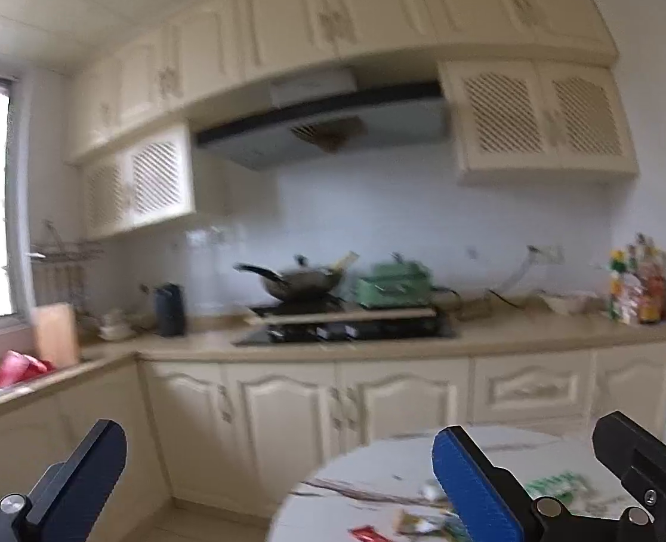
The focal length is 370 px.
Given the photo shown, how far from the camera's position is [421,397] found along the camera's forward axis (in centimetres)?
117.9

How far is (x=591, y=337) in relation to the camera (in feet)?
3.40

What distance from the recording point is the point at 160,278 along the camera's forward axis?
2.07 meters

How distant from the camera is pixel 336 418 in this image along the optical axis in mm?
1246

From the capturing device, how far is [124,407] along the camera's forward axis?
1.31 metres

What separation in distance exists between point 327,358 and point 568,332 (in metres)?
0.83

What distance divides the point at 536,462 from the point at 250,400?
109.2cm

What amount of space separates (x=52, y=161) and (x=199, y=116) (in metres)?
0.89

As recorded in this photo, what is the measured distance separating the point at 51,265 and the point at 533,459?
2.09 metres

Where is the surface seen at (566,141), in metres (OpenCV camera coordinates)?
(0.951, -0.544, 1.289)

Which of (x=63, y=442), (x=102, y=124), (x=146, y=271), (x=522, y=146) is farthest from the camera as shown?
(x=146, y=271)

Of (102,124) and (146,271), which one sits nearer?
(102,124)

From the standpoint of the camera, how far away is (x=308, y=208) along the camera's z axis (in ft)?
6.19

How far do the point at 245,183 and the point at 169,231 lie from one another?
0.54m

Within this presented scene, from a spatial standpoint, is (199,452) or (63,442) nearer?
(63,442)

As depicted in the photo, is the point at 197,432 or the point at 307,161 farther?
the point at 307,161

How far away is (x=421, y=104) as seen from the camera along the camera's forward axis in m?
1.28

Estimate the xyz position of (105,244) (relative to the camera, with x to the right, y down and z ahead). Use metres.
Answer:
(-1.320, -0.189, 1.985)

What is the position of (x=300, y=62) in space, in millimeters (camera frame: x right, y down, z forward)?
(-103, -863, 1424)

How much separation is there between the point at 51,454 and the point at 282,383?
860 millimetres

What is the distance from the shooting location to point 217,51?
152.8cm

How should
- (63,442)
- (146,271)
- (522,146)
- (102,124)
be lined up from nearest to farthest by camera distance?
1. (63,442)
2. (522,146)
3. (102,124)
4. (146,271)

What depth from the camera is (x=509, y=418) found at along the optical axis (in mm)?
1110
